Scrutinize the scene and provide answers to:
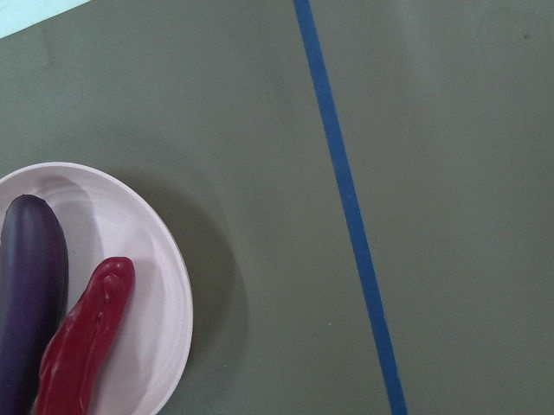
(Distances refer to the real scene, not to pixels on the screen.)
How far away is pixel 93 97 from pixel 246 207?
0.143 meters

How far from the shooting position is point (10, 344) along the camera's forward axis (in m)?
0.268

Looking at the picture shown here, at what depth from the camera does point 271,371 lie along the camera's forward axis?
0.279 meters

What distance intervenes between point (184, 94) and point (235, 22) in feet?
0.195

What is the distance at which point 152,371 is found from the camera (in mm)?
292

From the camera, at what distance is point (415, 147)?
249mm

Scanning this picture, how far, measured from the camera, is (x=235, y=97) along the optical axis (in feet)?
0.897

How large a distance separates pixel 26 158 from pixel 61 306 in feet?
0.394

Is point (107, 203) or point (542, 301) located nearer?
point (542, 301)

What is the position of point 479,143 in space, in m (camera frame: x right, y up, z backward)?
(0.122, 0.040, -0.242)

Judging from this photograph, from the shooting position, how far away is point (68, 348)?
0.269 m

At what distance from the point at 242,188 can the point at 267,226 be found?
0.104 feet

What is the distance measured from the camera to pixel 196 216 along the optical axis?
28.4cm

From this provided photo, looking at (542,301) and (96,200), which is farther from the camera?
(96,200)

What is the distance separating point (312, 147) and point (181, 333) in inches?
6.18

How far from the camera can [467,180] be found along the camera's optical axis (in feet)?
0.801

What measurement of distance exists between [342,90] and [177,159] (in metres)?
0.123

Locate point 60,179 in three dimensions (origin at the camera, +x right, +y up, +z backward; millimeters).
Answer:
(-154, 21, -284)

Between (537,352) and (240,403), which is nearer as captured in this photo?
(537,352)

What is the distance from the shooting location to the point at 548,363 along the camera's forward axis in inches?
9.46

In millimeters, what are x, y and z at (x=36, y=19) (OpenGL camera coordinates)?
(-184, 145, -305)
